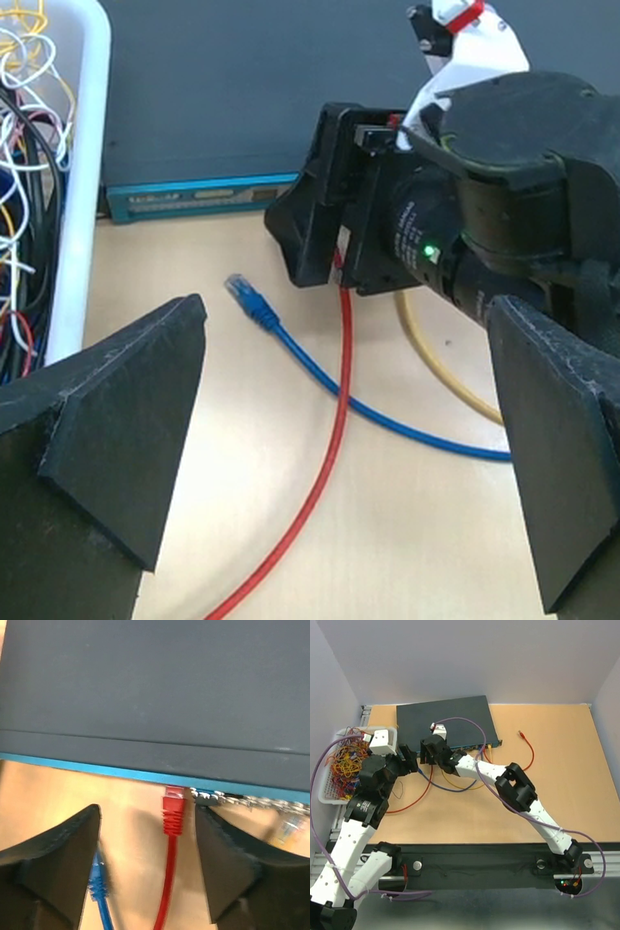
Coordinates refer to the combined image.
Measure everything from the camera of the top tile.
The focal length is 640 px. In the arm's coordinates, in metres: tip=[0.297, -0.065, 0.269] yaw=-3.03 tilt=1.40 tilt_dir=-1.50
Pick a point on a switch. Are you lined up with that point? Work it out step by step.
Switch: at (335, 17)
Spot straight below the gripper: (267, 474)
Error right in the image ≈ 0.022 m
Error up in the image ≈ 0.310 m
Image right, in the arm's axes = (cos(yaw), sin(yaw)) = (cos(-3.03), sin(-3.03)) = (-0.994, -0.111)
Image up, in the arm's axes = (-sin(yaw), cos(yaw)) = (0.111, -0.994)
Move = error right × image right + error up × image up = 0.022 × (-0.994, -0.111) + 0.310 × (0.111, -0.994) = (0.013, -0.311) m
New position = tip + move = (0.297, -0.065) + (0.013, -0.311) = (0.310, -0.376) m
Distance to move = √(0.013² + (-0.311)²) = 0.311 m
Lined up (within 0.02 m)? 0.311 ≥ 0.02, so no
